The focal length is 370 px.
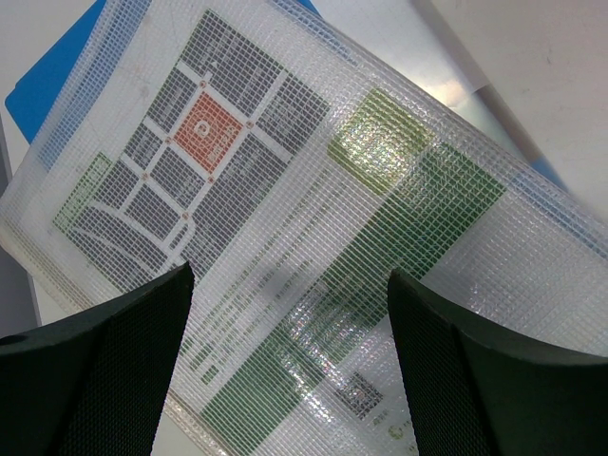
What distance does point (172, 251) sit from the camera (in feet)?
0.729

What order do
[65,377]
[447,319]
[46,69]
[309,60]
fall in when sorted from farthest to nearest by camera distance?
[46,69] → [309,60] → [447,319] → [65,377]

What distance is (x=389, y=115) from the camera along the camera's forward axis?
0.586 feet

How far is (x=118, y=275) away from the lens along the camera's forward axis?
0.233m

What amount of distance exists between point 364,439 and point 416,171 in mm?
143

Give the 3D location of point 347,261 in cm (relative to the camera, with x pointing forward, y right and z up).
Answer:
(19.2, 2.3, -1.6)

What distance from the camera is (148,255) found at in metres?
0.227

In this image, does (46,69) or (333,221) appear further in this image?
(46,69)

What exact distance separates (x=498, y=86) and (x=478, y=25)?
0.106ft

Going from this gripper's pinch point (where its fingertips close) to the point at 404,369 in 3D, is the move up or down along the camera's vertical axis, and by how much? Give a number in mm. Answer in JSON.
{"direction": "down", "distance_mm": 29}

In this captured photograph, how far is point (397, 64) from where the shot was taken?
179mm

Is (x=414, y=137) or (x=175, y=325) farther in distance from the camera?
(x=414, y=137)

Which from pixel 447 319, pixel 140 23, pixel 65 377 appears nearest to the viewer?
pixel 65 377

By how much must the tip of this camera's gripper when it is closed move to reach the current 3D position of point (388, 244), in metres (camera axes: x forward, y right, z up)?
(0.036, 0.048, 0.011)

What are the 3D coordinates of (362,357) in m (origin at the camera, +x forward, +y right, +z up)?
(0.194, 0.031, -0.067)

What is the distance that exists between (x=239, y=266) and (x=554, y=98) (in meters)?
0.182

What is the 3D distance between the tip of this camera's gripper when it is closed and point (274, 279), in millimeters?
58

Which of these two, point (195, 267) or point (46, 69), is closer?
point (195, 267)

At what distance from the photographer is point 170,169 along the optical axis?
0.716 ft

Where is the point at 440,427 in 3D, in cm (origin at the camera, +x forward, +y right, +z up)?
(9.1, 3.4, -4.9)

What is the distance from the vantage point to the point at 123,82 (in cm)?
22.2

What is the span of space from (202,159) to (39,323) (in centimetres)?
17.4

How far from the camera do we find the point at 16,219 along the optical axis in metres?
0.250

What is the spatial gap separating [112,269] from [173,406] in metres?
0.094

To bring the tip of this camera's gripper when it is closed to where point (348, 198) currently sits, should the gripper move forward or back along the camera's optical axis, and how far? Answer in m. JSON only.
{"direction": "forward", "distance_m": 0.039}

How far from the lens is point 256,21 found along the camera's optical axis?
193 mm

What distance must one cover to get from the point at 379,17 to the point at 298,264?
0.425 feet
